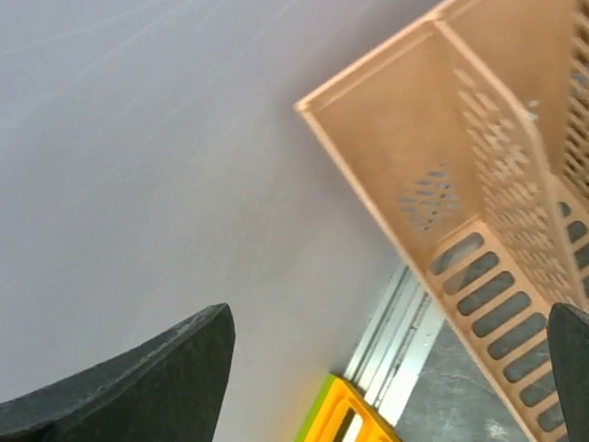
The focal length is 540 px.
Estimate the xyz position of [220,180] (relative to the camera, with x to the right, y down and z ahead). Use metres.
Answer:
(-0.038, -0.022, 0.311)

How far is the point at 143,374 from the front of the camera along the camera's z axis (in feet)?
0.333

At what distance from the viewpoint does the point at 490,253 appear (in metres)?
0.479

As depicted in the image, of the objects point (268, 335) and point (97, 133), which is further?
point (268, 335)

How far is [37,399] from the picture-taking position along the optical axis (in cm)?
9.3

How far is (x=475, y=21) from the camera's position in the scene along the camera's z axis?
0.288 meters

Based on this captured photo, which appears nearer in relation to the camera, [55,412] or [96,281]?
[55,412]

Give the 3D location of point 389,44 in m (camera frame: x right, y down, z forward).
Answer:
(0.049, -0.089, 0.274)

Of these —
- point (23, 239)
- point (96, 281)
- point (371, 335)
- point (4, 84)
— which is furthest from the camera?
point (371, 335)

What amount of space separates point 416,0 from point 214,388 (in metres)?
0.355

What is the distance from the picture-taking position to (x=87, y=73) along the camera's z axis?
0.758 ft

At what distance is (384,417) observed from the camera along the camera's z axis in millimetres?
474

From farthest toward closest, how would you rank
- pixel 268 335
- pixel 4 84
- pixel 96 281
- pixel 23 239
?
pixel 268 335
pixel 96 281
pixel 23 239
pixel 4 84

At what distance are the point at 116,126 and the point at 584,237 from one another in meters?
0.390

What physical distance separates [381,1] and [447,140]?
0.104m

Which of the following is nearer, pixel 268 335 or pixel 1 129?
pixel 1 129

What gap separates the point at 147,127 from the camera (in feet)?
0.859

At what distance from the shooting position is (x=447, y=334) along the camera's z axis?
0.474 meters

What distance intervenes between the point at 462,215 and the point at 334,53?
198 mm

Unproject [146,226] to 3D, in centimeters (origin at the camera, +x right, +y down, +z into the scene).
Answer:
(-7.0, 0.3, 28.0)

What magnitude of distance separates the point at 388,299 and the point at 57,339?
33.7 centimetres

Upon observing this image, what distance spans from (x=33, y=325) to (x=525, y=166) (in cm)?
24.2

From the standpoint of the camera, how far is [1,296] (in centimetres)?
23.6
